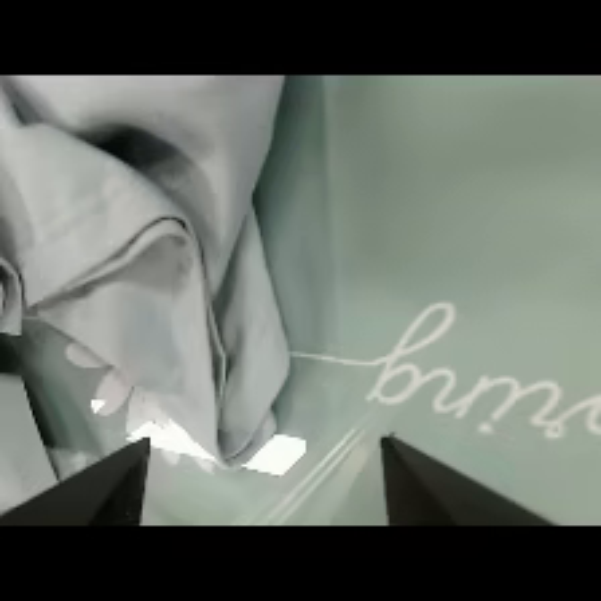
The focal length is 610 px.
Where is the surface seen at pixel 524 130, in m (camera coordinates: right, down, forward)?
(0.071, -0.055, 0.167)

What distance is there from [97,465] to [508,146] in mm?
143

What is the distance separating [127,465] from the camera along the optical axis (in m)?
0.170

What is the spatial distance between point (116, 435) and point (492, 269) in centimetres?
20.5

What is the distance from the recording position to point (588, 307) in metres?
0.173

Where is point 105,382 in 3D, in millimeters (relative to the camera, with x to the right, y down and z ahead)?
(-76, 24, 303)

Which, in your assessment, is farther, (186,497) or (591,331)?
(186,497)

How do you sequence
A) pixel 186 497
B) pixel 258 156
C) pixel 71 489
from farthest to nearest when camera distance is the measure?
1. pixel 186 497
2. pixel 258 156
3. pixel 71 489

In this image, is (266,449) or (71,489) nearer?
(71,489)

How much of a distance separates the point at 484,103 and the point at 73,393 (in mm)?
238

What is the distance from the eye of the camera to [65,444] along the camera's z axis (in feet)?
1.116

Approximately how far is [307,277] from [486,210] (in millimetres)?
66

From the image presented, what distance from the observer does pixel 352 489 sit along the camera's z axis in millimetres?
240

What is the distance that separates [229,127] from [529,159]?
0.093m

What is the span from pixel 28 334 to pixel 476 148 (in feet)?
0.792

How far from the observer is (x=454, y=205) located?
184mm

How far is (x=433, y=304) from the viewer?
0.198m

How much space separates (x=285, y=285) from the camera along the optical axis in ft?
0.743

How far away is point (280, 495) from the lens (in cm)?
26.3

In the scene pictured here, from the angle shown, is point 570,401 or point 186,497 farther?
point 186,497

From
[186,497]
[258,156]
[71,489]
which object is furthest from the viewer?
[186,497]

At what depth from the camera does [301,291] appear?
0.734 feet

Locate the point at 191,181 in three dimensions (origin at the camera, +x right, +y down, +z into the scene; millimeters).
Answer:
(-25, -55, 220)
